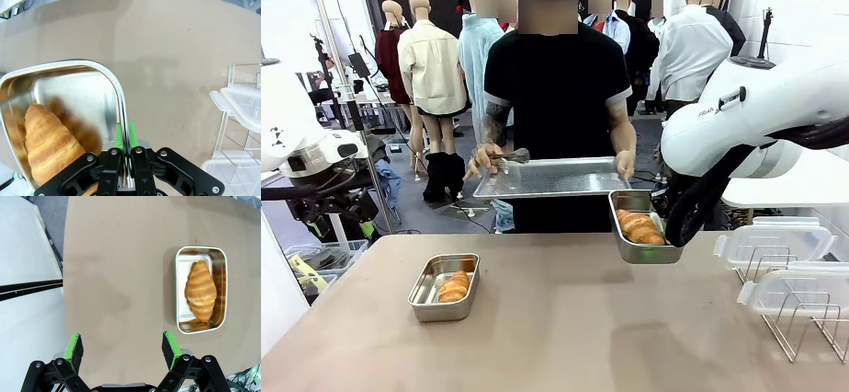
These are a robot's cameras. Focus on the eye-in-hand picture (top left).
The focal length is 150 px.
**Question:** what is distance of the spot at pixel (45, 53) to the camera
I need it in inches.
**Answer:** 13.1 inches

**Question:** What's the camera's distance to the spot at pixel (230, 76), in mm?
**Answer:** 271 millimeters

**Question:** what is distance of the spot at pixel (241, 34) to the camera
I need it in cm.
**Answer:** 25.1 centimeters

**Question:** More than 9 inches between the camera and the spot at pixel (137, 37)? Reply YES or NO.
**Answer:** YES

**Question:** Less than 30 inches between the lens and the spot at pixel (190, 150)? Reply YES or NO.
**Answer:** YES

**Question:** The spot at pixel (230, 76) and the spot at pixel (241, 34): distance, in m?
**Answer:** 0.112 meters

